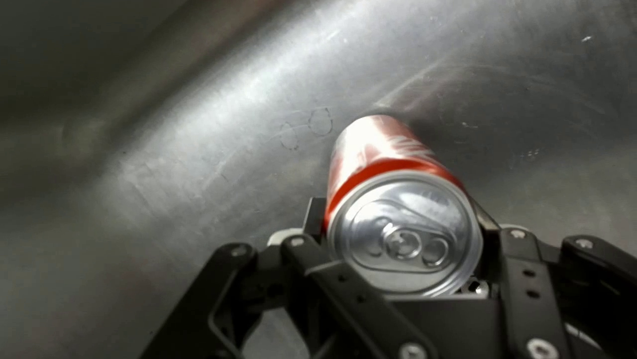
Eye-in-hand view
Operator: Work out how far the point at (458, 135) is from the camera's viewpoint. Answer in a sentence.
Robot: The camera is 209 mm from the point at (458, 135).
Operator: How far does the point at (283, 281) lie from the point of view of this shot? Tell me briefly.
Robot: Roughly 117 mm.
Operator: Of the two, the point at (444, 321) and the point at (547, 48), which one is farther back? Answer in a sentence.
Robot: The point at (547, 48), it's more distant.
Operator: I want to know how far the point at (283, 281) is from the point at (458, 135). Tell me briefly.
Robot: Close to 141 mm.
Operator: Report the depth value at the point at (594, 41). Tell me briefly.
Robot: Estimated at 186 mm.
